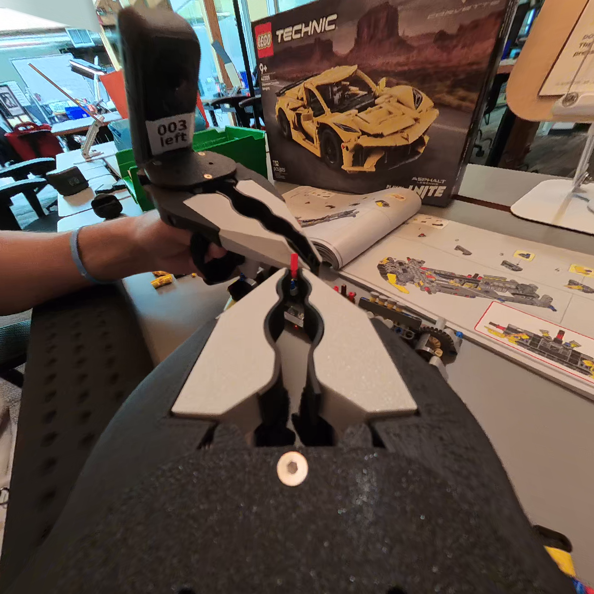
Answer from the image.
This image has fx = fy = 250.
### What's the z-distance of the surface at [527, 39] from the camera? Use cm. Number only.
28.9

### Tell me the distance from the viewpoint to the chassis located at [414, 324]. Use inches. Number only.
8.2

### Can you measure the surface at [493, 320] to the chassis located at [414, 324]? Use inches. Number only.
3.4

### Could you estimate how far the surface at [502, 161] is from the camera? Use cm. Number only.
191.1

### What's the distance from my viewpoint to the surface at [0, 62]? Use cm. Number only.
363.6

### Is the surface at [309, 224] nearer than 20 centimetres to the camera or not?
no

